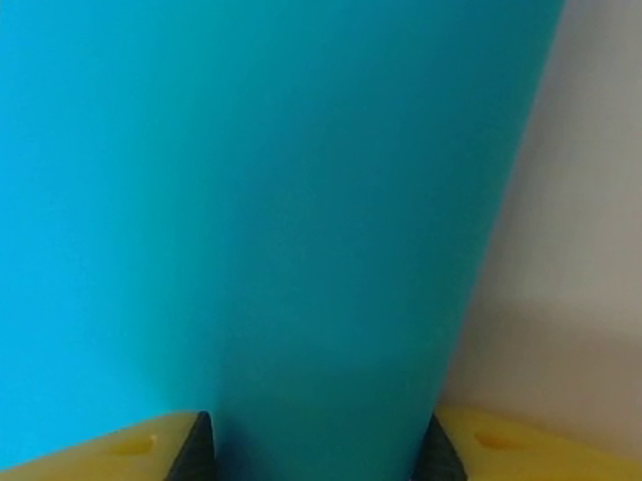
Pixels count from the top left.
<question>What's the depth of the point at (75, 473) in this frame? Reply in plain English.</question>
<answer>The distance from the camera to the point at (75, 473) comes out to 0.072 m.</answer>
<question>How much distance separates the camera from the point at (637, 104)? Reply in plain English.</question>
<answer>The estimated depth of the point at (637, 104) from the camera is 0.076 m.</answer>
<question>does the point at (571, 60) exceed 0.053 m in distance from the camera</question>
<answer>Yes</answer>
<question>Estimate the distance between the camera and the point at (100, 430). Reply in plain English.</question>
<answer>Measured from the camera, the point at (100, 430) is 0.112 m away.</answer>
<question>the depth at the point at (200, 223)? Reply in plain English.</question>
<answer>From the viewpoint of this photo, the point at (200, 223) is 0.092 m away.</answer>
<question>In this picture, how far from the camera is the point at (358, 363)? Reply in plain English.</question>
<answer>Seen from the camera, the point at (358, 363) lies at a depth of 0.085 m.</answer>
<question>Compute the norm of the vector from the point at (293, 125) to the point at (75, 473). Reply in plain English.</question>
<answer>The vector from the point at (293, 125) to the point at (75, 473) has a length of 0.047 m.</answer>
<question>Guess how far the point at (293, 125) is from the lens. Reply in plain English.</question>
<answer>The range from the camera to the point at (293, 125) is 0.082 m.</answer>
